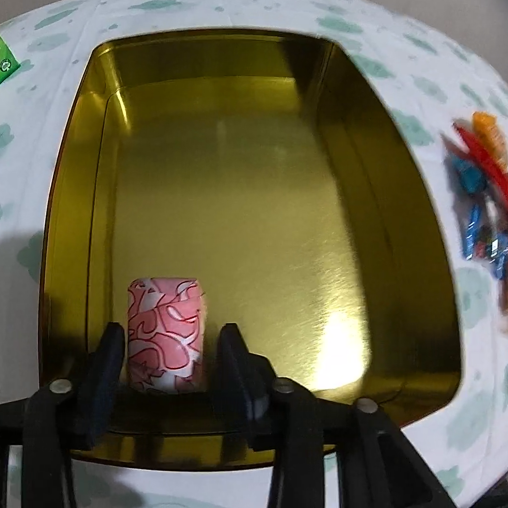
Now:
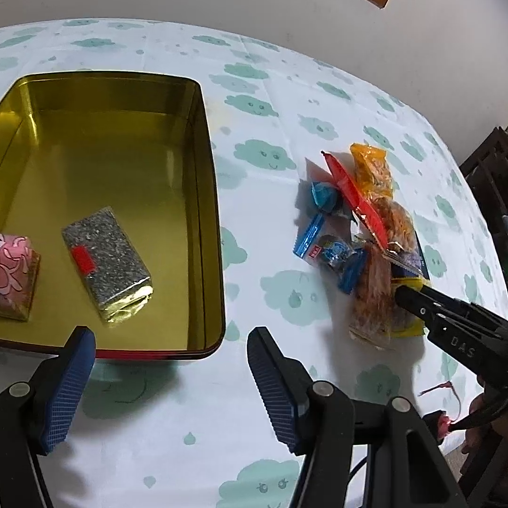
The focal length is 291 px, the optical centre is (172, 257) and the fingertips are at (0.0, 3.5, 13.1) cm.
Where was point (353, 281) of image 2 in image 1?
[504, 271]
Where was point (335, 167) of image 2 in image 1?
[472, 142]
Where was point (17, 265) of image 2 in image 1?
[194, 329]
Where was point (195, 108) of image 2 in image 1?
[331, 66]
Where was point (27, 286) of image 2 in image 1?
[202, 352]
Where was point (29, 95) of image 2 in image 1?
[113, 66]
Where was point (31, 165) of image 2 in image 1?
[130, 163]
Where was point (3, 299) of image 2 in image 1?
[183, 382]
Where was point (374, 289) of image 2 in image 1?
out of view
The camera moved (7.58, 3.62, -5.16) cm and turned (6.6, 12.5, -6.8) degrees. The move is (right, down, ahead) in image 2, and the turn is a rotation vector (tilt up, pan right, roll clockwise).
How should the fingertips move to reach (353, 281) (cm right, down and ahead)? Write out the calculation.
Match in image 1: (504, 271)
Lens distortion: too large to triangulate
Depth by eye ≈ 21.1 cm
Right of the camera ≈ 15.4 cm
Down from the camera ≈ 2.0 cm
From the fingertips = (right, down, depth) - fingertips = (15.4, 2.0, 21.1) - (0.0, 3.5, 13.1) = (15.4, -1.5, 8.0) cm
Between the fingers? no
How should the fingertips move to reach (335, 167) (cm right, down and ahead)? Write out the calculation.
Match in image 1: (472, 142)
Lens distortion: too large to triangulate
Depth by eye ≈ 24.4 cm
Right of the camera ≈ 16.2 cm
Down from the camera ≈ -8.8 cm
From the fingertips = (right, down, depth) - fingertips = (16.2, -8.8, 24.4) - (0.0, 3.5, 13.1) = (16.2, -12.3, 11.3) cm
Between the fingers? no
